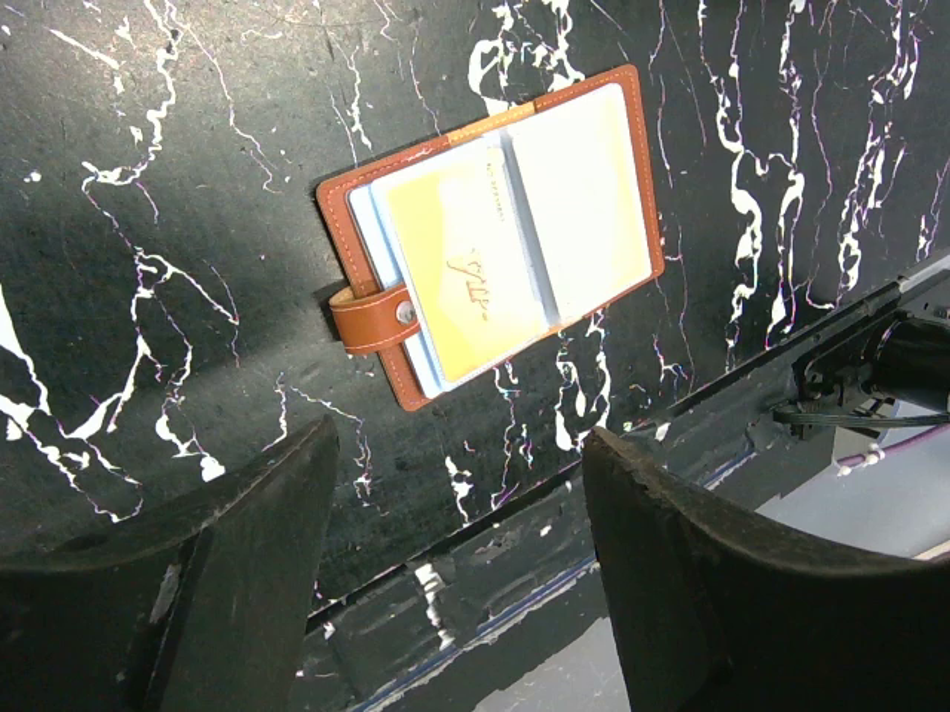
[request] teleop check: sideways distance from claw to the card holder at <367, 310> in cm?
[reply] Left by 3.5cm
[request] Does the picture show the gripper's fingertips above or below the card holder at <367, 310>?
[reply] Below
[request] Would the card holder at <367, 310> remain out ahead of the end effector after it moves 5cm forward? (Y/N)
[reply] Y
